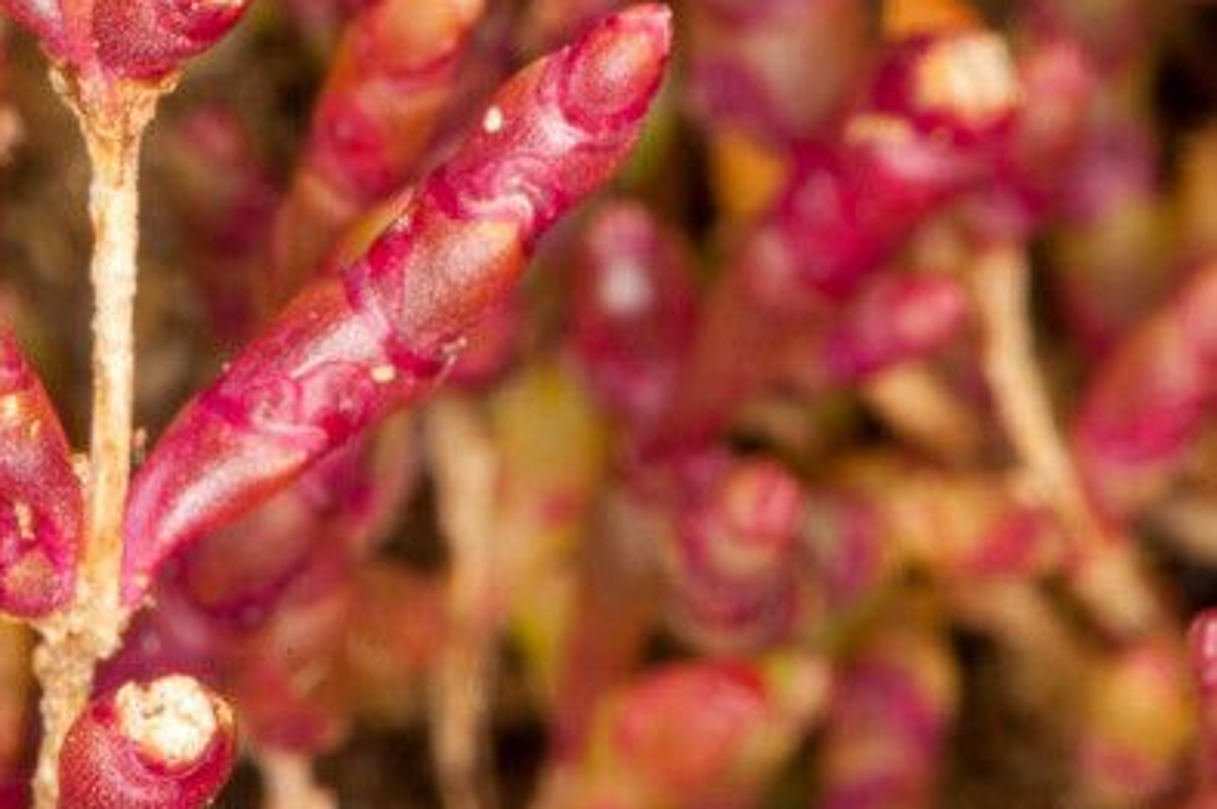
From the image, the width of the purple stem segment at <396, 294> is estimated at 0.4 cm.
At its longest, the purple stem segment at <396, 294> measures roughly 2.2 cm.
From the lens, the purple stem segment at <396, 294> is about 13.0 cm away.
